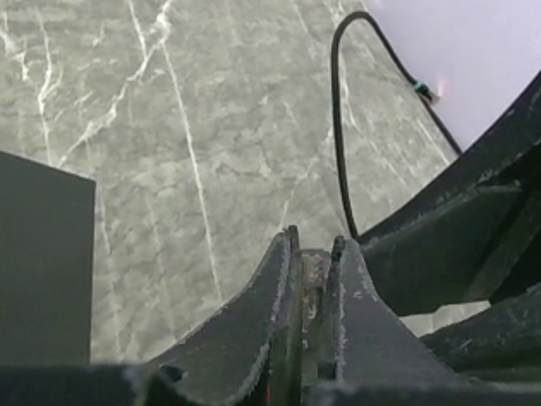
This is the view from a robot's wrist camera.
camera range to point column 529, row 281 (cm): 19.5
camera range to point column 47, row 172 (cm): 35.6
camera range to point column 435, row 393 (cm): 3.3
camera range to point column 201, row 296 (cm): 41.9
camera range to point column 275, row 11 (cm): 66.2
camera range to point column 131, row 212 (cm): 41.5
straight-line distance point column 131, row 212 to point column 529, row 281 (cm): 27.2
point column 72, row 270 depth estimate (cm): 33.8
